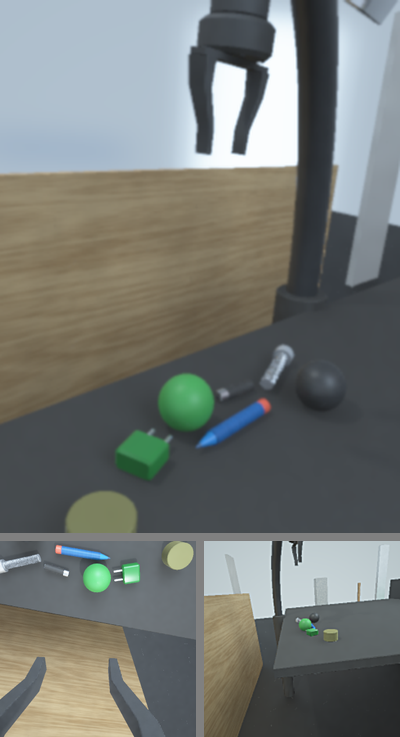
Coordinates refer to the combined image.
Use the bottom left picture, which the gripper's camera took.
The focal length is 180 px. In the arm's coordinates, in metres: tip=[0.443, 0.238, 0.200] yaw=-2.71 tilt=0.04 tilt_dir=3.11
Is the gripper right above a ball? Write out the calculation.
Ball: at (97, 577)
Where the gripper would land: (83, 579)
Offset right in the picture ≈ 0.027 m
Offset up in the picture ≈ 0.010 m
Picture right, in the arm's axes = (cos(yaw), sin(yaw)) = (cos(-2.71), sin(-2.71)) = (-0.908, -0.418)
Picture up, in the arm's axes = (-sin(yaw), cos(yaw)) = (0.418, -0.908)
Move = offset right × picture right + offset up × picture up = 0.027 × (-0.908, -0.418) + 0.010 × (0.418, -0.908) = (-0.020, -0.020) m
Goal = tip + move = (0.443, 0.238) + (-0.020, -0.020) = (0.423, 0.218) m
Distance to move = √((-0.020)² + (-0.020)²) = 0.028 m
Lined up (within 0.02 m)? 0.028 ≥ 0.02, so no
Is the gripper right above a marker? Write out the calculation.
Marker: at (80, 553)
Where the gripper would land: (83, 579)
Offset right in the picture ≈ -0.006 m
Offset up in the picture ≈ 0.047 m
Picture right, in the arm's axes = (cos(yaw), sin(yaw)) = (cos(-2.71), sin(-2.71)) = (-0.908, -0.418)
Picture up, in the arm's axes = (-sin(yaw), cos(yaw)) = (0.418, -0.908)
Move = offset right × picture right + offset up × picture up = -0.006 × (-0.908, -0.418) + 0.047 × (0.418, -0.908) = (0.025, -0.040) m
Goal = tip + move = (0.443, 0.238) + (0.025, -0.040) = (0.468, 0.198) m
Distance to move = √(0.025² + (-0.040)²) = 0.047 m
Lined up (within 0.02 m)? 0.047 ≥ 0.02, so no
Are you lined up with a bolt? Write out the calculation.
Bolt: at (16, 563)
Where the gripper would land: (83, 579)
Offset right in the picture ≈ -0.133 m
Offset up in the picture ≈ 0.026 m
Picture right, in the arm's axes = (cos(yaw), sin(yaw)) = (cos(-2.71), sin(-2.71)) = (-0.908, -0.418)
Picture up, in the arm's axes = (-sin(yaw), cos(yaw)) = (0.418, -0.908)
Move = offset right × picture right + offset up × picture up = -0.133 × (-0.908, -0.418) + 0.026 × (0.418, -0.908) = (0.132, 0.032) m
Goal = tip + move = (0.443, 0.238) + (0.132, 0.032) = (0.575, 0.270) m
Distance to move = √(0.132² + 0.032²) = 0.136 m
Lined up (within 0.02 m)? 0.136 ≥ 0.02, so no
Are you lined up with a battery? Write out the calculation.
Battery: at (56, 569)
Where the gripper would land: (83, 579)
Offset right in the picture ≈ -0.055 m
Offset up in the picture ≈ 0.013 m
Picture right, in the arm's axes = (cos(yaw), sin(yaw)) = (cos(-2.71), sin(-2.71)) = (-0.908, -0.418)
Picture up, in the arm's axes = (-sin(yaw), cos(yaw)) = (0.418, -0.908)
Move = offset right × picture right + offset up × picture up = -0.055 × (-0.908, -0.418) + 0.013 × (0.418, -0.908) = (0.055, 0.011) m
Goal = tip + move = (0.443, 0.238) + (0.055, 0.011) = (0.498, 0.249) m
Distance to move = √(0.055² + 0.011²) = 0.056 m
Lined up (within 0.02 m)? 0.056 ≥ 0.02, so no
